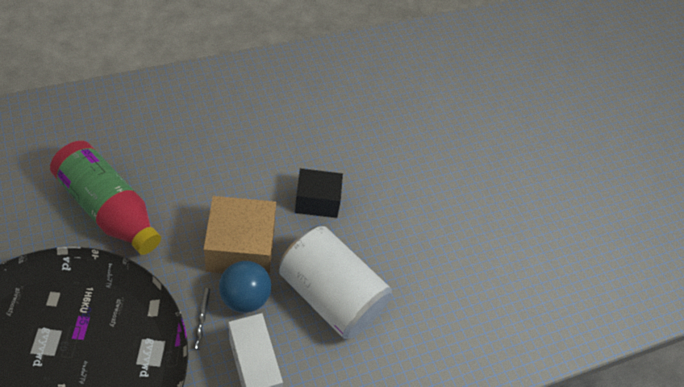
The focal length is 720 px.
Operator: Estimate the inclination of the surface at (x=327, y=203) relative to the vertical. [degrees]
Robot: 1 deg
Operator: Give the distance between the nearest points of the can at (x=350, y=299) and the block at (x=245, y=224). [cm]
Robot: 1.1 cm
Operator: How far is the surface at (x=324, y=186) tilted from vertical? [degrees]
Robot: 90 deg
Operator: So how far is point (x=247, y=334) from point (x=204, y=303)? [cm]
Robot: 8.2 cm
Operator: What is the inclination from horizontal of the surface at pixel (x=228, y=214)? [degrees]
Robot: 0 deg
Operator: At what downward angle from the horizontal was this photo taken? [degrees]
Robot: 56 deg
